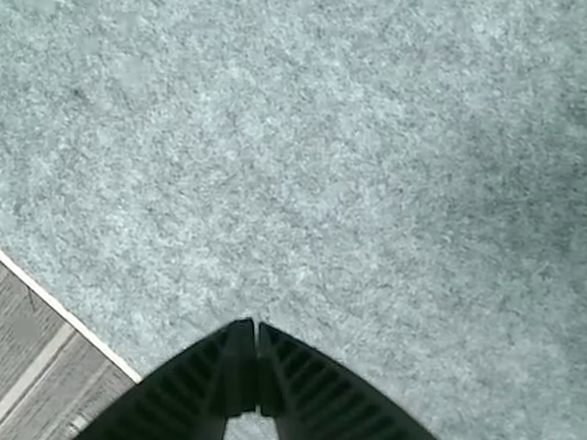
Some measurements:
<question>For the log: distance between the surface at (43,348) and the surface at (92,46), in centimeters?</question>
<answer>93.3</answer>
<question>How far into the scene is the surface at (92,46), counting from the camera, in centimeters?</question>
<answer>24.6</answer>
<question>At what distance from the camera does the surface at (58,355) appear, in centimeters?</question>
<answer>106.3</answer>
<question>The surface at (508,187) is how far from the camera, in centimeters?</question>
<answer>23.1</answer>
<question>how far away is the surface at (15,104) from the surface at (508,187)
I need it in centimeters.</question>
<answer>20.3</answer>
<question>Distance of the surface at (313,100) relative to the surface at (58,355), in centimeters?</question>
<answer>97.1</answer>
<question>Estimate how far from the lens the surface at (15,104) is. I need it in centimeters.</question>
<answer>25.4</answer>
